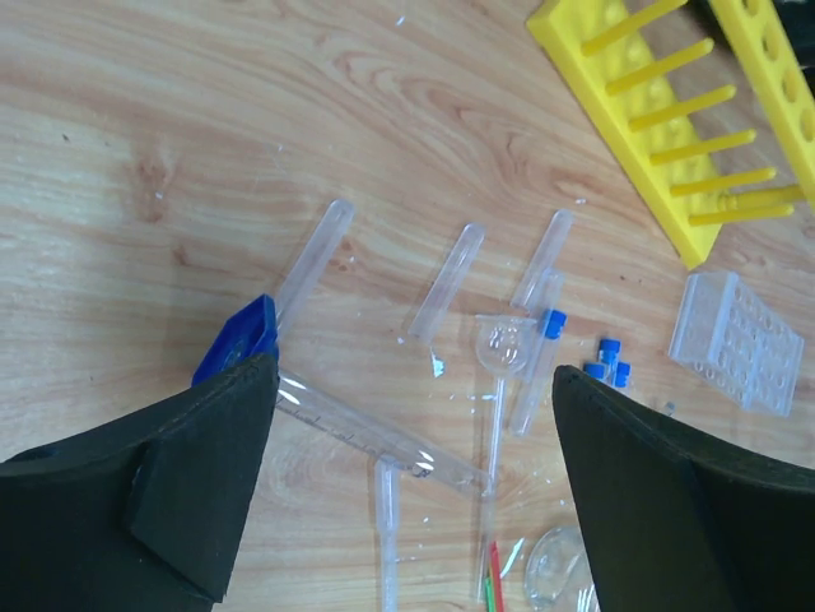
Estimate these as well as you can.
[request] Distance of the yellow holed tube rack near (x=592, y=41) from the gripper fingertips, in inches? Digits only.
[reply] 11.0
